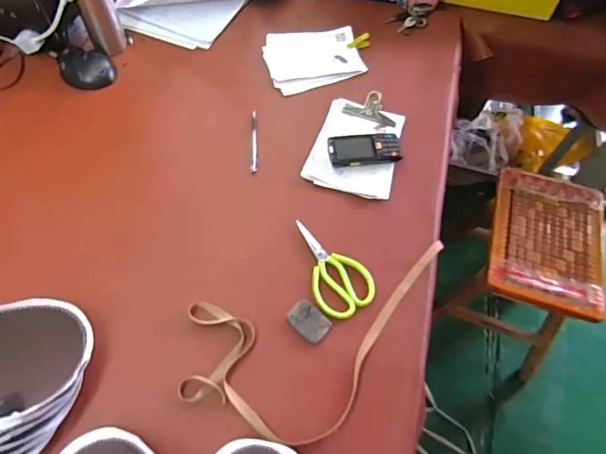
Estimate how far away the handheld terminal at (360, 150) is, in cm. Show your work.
Edge pixels: (328, 153), (401, 147)
True span ≈ 14.8 cm
Span in the image = √((401 − 328)² + (153 − 147)²) = 73 px
Focal length ≈ 460 px
Depth = focal length × true span ÷ span in the image = 460 × 14.8 ÷ 73 = 93.3 cm
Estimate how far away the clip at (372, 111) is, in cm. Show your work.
Edge pixels: (343, 107), (395, 125)
True span ≈ 11.8 cm
Span in the image = √((395 − 343)² + (125 − 107)²) = 55 px
Depth = focal length × true span ÷ span in the image = 460 × 11.8 ÷ 55 = 98.7 cm
